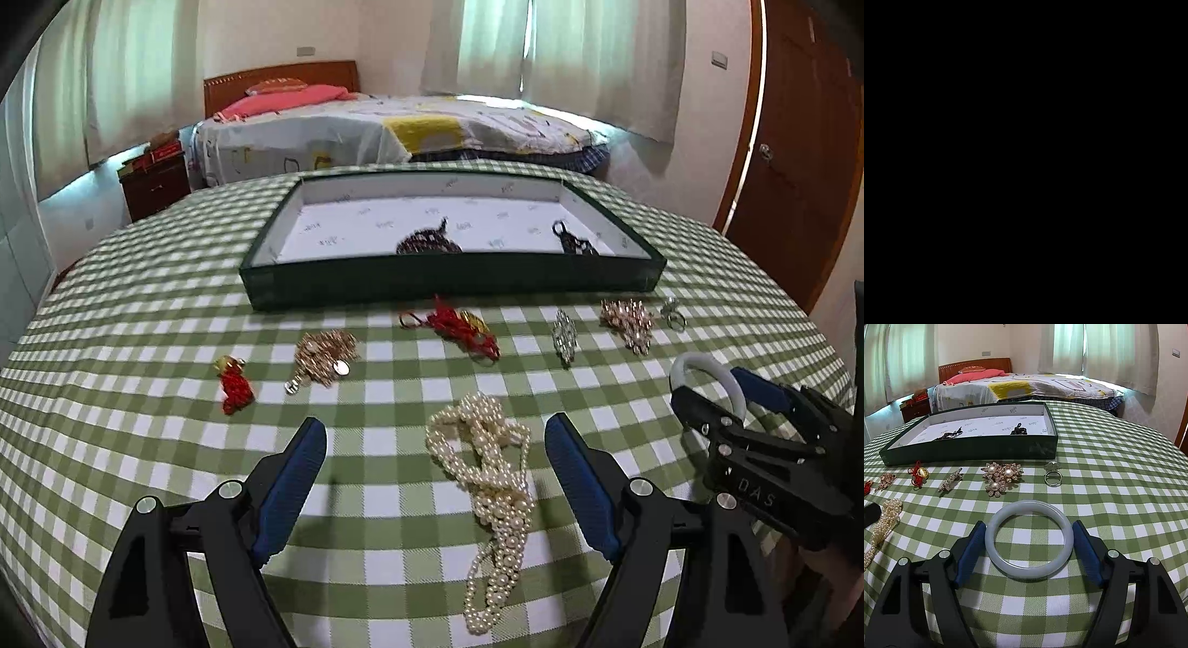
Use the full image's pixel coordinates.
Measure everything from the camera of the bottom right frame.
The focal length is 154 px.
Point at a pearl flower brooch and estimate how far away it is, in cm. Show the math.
Location: (1002, 476)
Edges: (987, 481), (1023, 473)
Size in the image = √((1023 − 987)² + (481 − 473)²) = 37 px
Actual size ≈ 4.0 cm
Depth = focal length × actual size ÷ size in the image = 154 × 4.0 ÷ 37 = 16.6 cm
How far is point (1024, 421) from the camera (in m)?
0.322
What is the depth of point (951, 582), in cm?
5.6
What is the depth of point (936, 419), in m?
0.350
